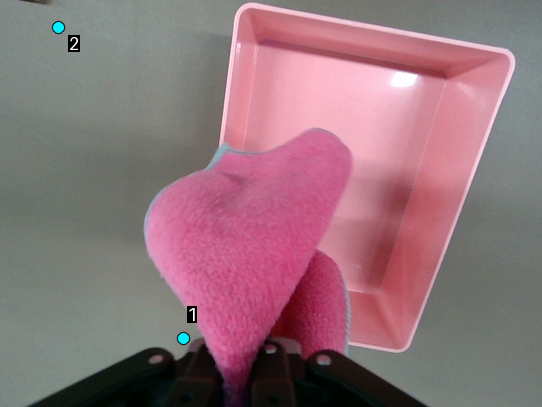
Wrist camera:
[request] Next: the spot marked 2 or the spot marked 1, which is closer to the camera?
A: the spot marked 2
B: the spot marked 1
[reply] A
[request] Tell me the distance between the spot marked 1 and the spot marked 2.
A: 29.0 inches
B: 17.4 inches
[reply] B
